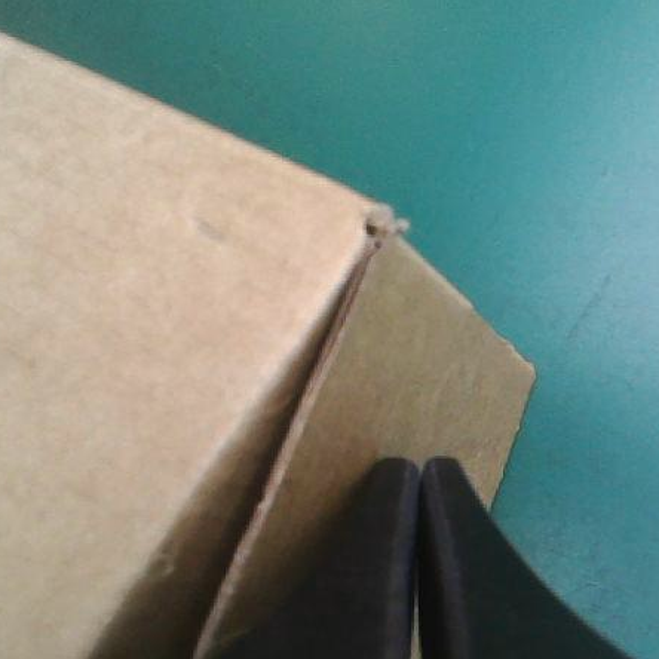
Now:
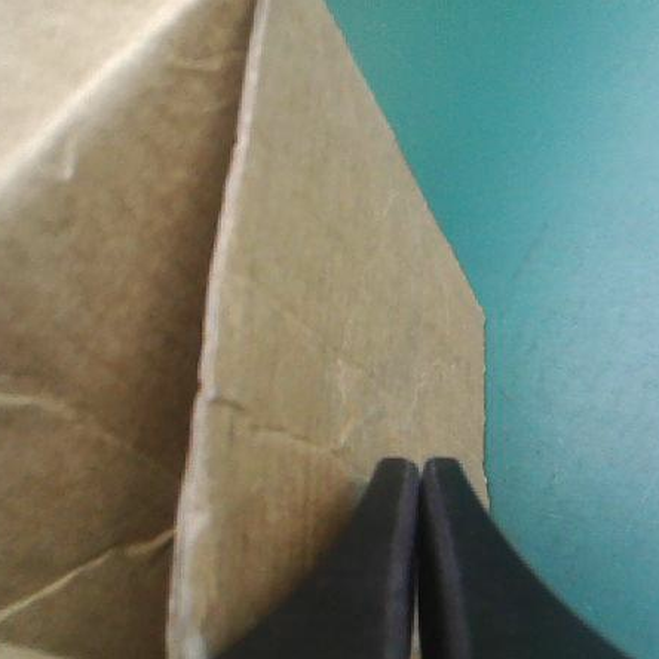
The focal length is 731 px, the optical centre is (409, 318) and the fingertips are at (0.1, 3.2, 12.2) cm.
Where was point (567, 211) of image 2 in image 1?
[632, 268]
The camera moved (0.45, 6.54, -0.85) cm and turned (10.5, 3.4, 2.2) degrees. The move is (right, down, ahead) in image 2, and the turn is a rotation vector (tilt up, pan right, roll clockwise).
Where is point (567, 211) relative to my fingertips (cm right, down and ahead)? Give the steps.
In image 1: (632, 268)
Lens distortion: small
Corrected for the turn = (632, 268) rotated by (-10.5, -3.4, -2.2) degrees = (586, 395)
Parallax in y = 395 − 211 = 184 px
Pixels from centre = 395 − 318 = 77 px
Depth = (focal length × move down − pixels from centre × move ahead) ÷ parallax = (731 × 6.54 − 77 × (-0.85)) ÷ 184 = (4780.74 − (-65.45)) ÷ 184 = 4846.19 ÷ 184 = 26.3 cm
Right of the camera = (x − centre x) × depth ÷ focal length = (567 − 409) × 26.3 ÷ 731 = 5.7 cm
Down from the camera = (y − centre y) × depth ÷ focal length = (211 − 318) × 26.3 ÷ 731 = -3.8 cm
From the fingertips = (right, down, depth) − fingertips = (5.7, -3.8, 26.3) − (0.1, 3.2, 12.2) = (5.6, -7.0, 14.1) cm
If I closed now, would that point be between the fingertips? no
